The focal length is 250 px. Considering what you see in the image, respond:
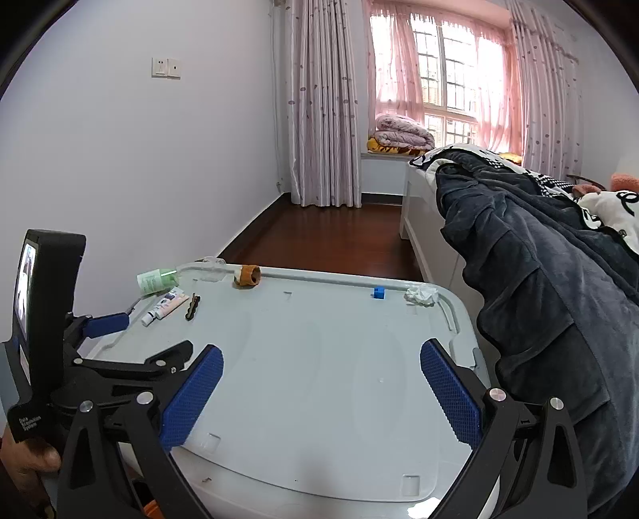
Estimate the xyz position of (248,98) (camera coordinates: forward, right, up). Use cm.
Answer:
(115.0, -44.6, 108.7)

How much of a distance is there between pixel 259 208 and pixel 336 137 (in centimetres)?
80.0

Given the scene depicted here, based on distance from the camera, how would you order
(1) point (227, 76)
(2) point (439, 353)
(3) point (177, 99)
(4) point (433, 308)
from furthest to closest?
(1) point (227, 76)
(3) point (177, 99)
(4) point (433, 308)
(2) point (439, 353)

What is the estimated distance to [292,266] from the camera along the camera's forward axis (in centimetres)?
128.3

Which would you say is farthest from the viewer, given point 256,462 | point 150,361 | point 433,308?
point 433,308

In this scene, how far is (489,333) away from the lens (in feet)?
1.072

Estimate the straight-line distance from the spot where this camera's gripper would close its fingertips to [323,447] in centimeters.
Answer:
17.7

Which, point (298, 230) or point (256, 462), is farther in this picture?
point (298, 230)

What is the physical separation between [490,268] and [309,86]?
185.1 centimetres

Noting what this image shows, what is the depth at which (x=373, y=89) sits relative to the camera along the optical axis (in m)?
1.518

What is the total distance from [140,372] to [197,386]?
7.1 centimetres

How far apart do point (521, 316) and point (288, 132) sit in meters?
1.943

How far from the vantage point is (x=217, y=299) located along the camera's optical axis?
1.468 feet

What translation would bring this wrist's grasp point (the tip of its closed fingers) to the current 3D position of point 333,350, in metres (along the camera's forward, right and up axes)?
(0.214, 0.016, -0.070)

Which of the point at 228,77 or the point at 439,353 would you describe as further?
the point at 228,77

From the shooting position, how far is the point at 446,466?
0.182m

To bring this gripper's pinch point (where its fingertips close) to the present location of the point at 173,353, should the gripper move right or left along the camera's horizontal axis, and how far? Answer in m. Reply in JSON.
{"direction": "left", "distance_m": 0.110}

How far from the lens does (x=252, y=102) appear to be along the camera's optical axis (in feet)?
3.989

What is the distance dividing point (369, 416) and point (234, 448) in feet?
0.536

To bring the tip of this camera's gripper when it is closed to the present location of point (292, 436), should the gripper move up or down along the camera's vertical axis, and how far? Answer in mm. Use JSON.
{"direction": "down", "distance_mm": 144}

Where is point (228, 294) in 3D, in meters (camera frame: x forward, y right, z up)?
(0.456, -0.183, -0.035)

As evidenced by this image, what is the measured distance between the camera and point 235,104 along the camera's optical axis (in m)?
1.048

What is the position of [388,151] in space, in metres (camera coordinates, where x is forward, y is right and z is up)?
(1.760, 0.542, 1.016)

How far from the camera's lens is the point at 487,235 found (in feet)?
1.221

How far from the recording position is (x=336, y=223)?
1725 mm

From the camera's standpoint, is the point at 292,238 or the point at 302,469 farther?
the point at 292,238

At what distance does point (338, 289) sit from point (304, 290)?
0.209 ft
